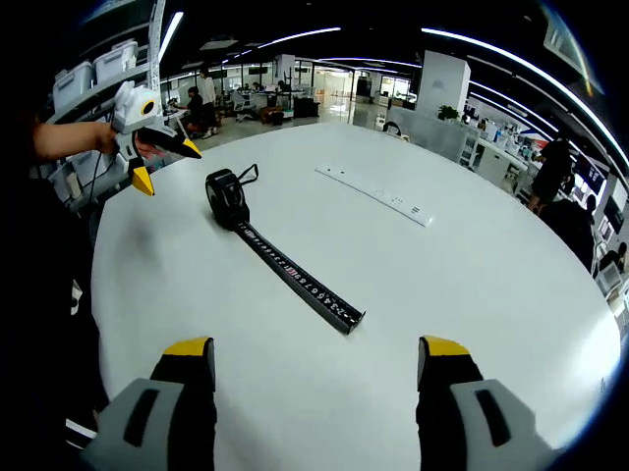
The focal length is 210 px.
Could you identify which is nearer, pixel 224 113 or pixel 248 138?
pixel 248 138

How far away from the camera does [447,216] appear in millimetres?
387

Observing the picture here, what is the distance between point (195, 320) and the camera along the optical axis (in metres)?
0.20

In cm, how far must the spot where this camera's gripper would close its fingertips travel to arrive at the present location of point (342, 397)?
9.2

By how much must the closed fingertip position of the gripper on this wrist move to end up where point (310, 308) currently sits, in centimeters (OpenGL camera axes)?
(-1.3, -1.4, -10.3)

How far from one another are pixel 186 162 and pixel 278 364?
679 mm

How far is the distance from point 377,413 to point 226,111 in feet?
19.92

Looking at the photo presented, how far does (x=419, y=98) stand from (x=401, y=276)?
5.16 meters

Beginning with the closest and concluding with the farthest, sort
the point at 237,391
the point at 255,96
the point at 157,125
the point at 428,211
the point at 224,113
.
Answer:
1. the point at 237,391
2. the point at 157,125
3. the point at 428,211
4. the point at 255,96
5. the point at 224,113

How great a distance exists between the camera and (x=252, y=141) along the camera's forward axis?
0.68 m

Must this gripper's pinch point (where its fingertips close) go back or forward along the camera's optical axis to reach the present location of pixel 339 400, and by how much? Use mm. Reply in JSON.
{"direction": "forward", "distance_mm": 27}

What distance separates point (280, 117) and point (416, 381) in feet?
15.09

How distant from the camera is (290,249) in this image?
29.4cm

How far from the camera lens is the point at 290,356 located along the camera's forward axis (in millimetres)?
185

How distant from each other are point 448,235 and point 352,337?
276 mm

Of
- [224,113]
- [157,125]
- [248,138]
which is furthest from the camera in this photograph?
[224,113]

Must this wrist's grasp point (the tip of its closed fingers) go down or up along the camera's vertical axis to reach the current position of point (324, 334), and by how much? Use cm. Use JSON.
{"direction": "down", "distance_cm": 3.6}

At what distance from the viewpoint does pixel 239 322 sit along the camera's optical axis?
20.8cm

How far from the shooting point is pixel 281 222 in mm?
338

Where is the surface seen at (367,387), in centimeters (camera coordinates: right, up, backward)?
(4.8, -14.1, -16.3)

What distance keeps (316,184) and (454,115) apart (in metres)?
3.13

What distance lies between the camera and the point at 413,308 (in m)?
0.23

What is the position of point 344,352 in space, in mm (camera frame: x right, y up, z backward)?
(27, -114, -191)

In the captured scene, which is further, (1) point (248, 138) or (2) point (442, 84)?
(2) point (442, 84)

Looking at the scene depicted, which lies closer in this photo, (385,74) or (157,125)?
(157,125)

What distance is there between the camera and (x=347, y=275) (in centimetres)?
26.6

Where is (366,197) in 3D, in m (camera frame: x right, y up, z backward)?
(0.098, 0.091, -0.410)
